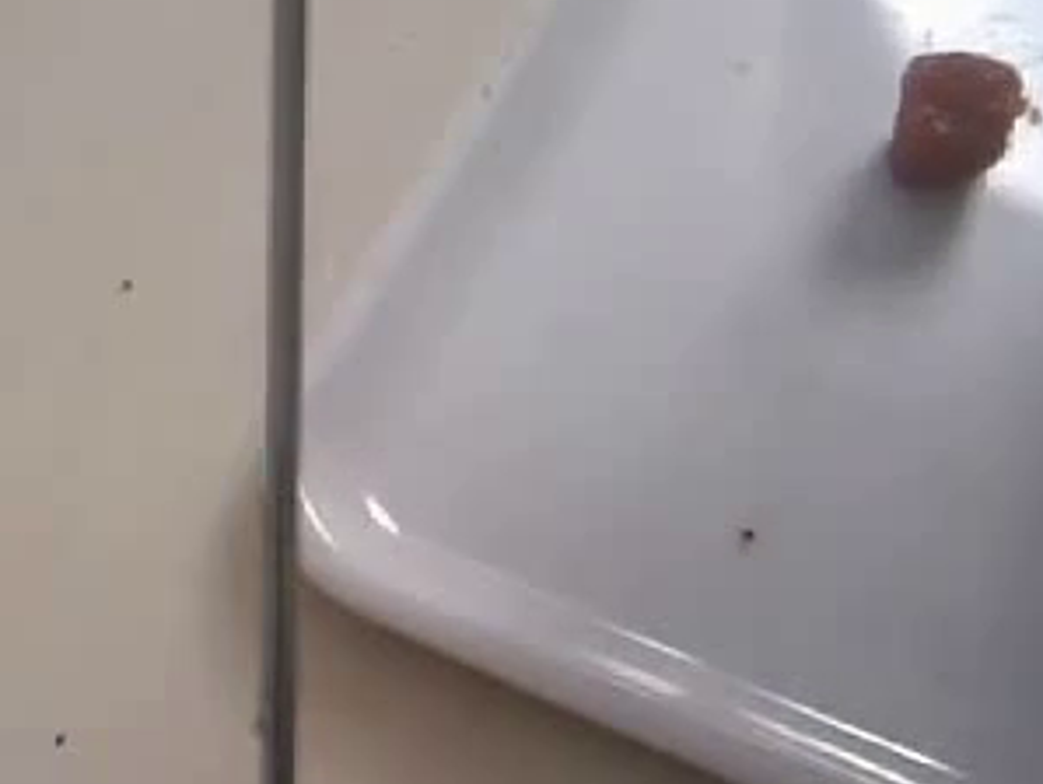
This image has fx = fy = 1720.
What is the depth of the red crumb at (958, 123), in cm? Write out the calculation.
Physical size: about 2.2 cm
Opposite edges: (944, 188), (973, 55)
Size in the image = sqrt((973 - 944)^2 + (188 - 55)^2) = 136 px
Depth = focal length * physical size / size in the image = 1720 * 2.2 / 136 = 27.8 cm
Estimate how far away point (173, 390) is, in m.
0.30
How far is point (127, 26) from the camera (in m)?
0.34
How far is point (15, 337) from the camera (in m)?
0.31
